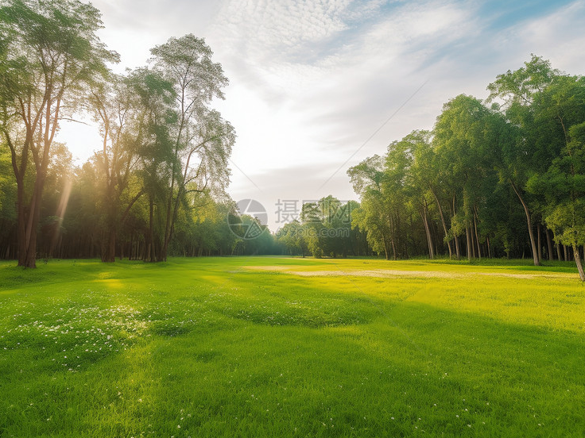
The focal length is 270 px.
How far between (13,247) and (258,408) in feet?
270

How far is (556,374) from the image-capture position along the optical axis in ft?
21.7

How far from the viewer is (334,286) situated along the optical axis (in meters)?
21.5

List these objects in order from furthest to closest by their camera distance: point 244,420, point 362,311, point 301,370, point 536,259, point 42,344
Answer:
point 536,259 > point 362,311 > point 42,344 > point 301,370 > point 244,420

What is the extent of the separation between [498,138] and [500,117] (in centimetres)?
326

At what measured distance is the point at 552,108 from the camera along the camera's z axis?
3137 cm

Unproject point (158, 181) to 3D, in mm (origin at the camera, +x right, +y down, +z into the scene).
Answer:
(-19230, -5397, 38841)

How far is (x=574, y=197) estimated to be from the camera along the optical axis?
2831 cm

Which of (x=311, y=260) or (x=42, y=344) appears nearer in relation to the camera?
(x=42, y=344)

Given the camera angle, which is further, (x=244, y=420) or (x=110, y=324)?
(x=110, y=324)

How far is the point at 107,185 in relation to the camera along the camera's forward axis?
3872 cm

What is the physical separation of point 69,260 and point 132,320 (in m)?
52.3

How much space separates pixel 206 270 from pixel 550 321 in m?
33.5

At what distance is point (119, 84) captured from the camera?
3641 centimetres

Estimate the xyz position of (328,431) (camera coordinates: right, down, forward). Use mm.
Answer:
(618, 3650, 4673)

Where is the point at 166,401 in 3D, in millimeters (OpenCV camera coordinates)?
(-2475, 3597, 5307)

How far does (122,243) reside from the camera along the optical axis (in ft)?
208

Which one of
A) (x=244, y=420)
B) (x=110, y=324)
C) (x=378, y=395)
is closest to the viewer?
(x=244, y=420)

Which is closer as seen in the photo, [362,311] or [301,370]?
[301,370]

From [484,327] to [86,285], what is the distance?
25.0m

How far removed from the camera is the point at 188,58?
130ft

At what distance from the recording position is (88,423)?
4.63 metres

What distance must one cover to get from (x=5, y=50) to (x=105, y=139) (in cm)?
1785
